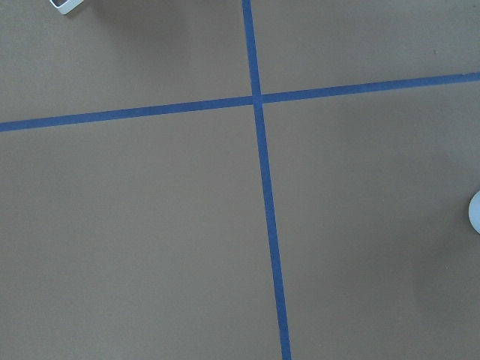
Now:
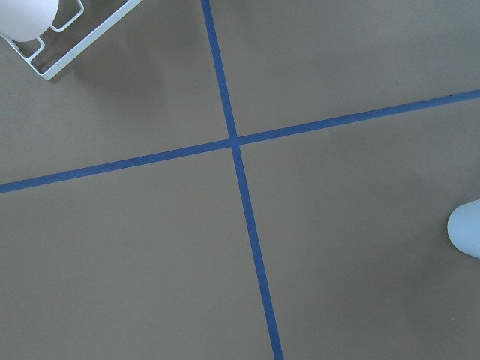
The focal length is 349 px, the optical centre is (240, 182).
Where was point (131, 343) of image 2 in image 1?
[135, 295]
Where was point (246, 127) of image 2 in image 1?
[271, 85]
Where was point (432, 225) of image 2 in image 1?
[453, 205]
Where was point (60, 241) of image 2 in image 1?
[68, 186]
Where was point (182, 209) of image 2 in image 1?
[197, 165]
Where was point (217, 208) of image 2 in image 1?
[234, 167]
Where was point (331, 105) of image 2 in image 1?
[363, 69]
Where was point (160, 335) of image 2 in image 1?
[165, 290]
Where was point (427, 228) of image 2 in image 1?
[448, 207]
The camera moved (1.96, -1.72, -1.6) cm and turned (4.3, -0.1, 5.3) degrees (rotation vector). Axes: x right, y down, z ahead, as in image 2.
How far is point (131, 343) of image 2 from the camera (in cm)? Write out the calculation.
Same point in image 1: (135, 295)
Lens distortion: small
Without the rotation = (135, 295) rotated by (-4.3, 0.1, -5.3) degrees = (145, 334)
Parallax in x = 145 - 131 = 14 px
Pixels from centre = 145 - 240 = -95 px
Depth = (focal length * move right - pixels from centre * move ahead) / parallax = (349 * 1.96 - (-95) * (-1.6)) / 14 = (684.04 - 152) / 14 = 532.04 / 14 = 38.0 cm
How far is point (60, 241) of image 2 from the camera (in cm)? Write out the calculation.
Same point in image 1: (68, 186)
Lens distortion: small
Without the rotation = (68, 186) rotated by (-4.3, 0.1, -5.3) degrees = (70, 228)
Parallax in y = 228 - 241 = -13 px
Pixels from centre = 228 - 182 = 46 px
Depth = (focal length * move down - pixels from centre * move ahead) / parallax = (349 * (-1.72) - 46 * (-1.6)) / (-13) = (-600.28 - (-73.6)) / (-13) = -526.68 / (-13) = 40.5 cm
